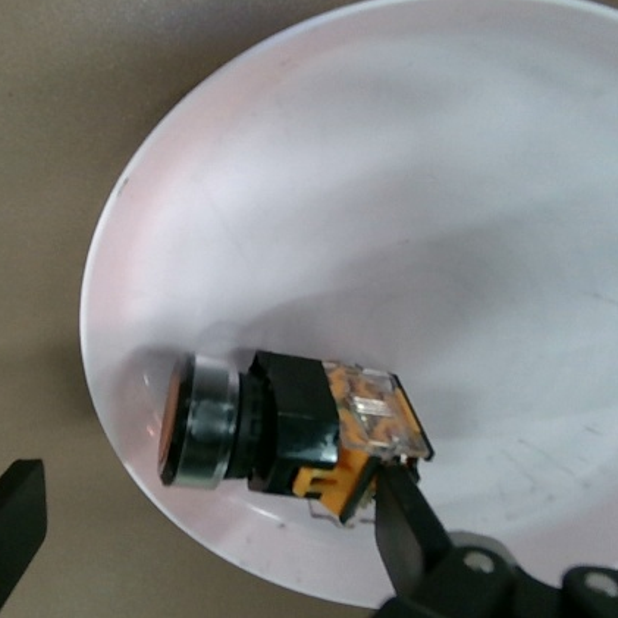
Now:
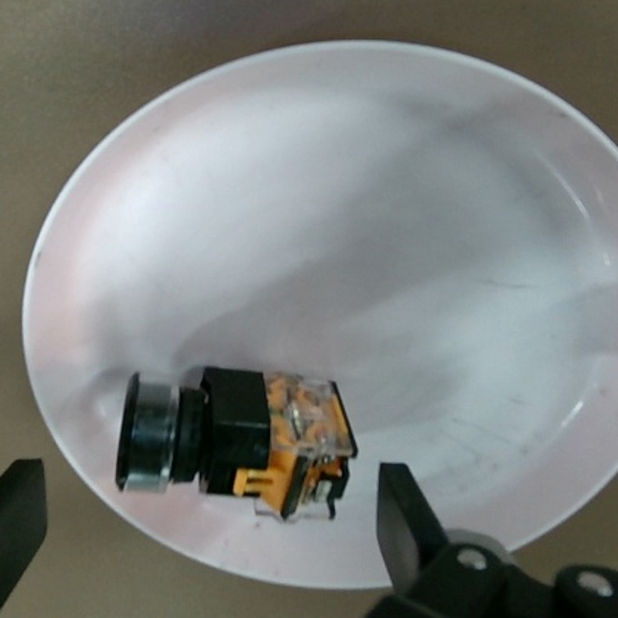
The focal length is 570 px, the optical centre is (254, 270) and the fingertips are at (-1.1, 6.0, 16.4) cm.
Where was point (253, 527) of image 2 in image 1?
[278, 526]
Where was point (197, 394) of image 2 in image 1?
[253, 380]
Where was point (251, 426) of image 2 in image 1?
[319, 420]
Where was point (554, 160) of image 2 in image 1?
out of view
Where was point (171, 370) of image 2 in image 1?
[230, 350]
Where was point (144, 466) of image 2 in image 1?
[198, 459]
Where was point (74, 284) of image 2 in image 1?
[147, 223]
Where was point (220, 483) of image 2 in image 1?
[280, 482]
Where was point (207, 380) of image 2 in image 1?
[261, 365]
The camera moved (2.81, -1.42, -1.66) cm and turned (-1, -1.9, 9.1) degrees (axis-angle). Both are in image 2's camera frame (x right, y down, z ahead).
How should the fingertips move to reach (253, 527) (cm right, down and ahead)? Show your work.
Same point in image 1: (278, 526)
Lens distortion: small
With the camera's turn undone = (278, 526) rotated by (1, 1.9, -9.1) degrees = (336, 506)
Shift in x = 336 - 253 = 83 px
Pixels from centre = 336 - 254 = 82 px
Depth = (focal length * move right - pixels from centre * move ahead) / shift = (570 * 2.81 - 82 * (-1.66)) / 83 = (1601.7 - (-136.12)) / 83 = 1737.82 / 83 = 20.9 cm
Right of the camera = (x - centre x) * depth / focal length = (253 - 254) * 20.9 / 570 = 0.0 cm
Down from the camera = (y - centre y) * depth / focal length = (527 - 270) * 20.9 / 570 = 9.4 cm
From the fingertips = (right, down, depth) - fingertips = (0.0, 9.4, 20.9) - (-1.1, 6.0, 16.4) = (1.1, 3.4, 4.5) cm
Would the fingertips close on that exact spot? no
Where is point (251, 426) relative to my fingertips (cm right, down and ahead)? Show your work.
Same point in image 1: (319, 420)
Lens distortion: small
With the camera's turn undone = (319, 420) rotated by (1, 1.9, -9.1) degrees = (360, 397)
Shift in x = 360 - 251 = 109 px
Pixels from centre = 360 - 254 = 106 px
Depth = (focal length * move right - pixels from centre * move ahead) / shift = (570 * 2.81 - 106 * (-1.66)) / 109 = (1601.7 - (-175.96)) / 109 = 1777.66 / 109 = 16.3 cm
Right of the camera = (x - centre x) * depth / focal length = (251 - 254) * 16.3 / 570 = -0.1 cm
Down from the camera = (y - centre y) * depth / focal length = (426 - 270) * 16.3 / 570 = 4.5 cm
From the fingertips = (right, down, depth) - fingertips = (-0.1, 4.5, 16.3) - (-1.1, 6.0, 16.4) = (1.0, -1.5, -0.1) cm
Would the fingertips close on that exact spot? maybe
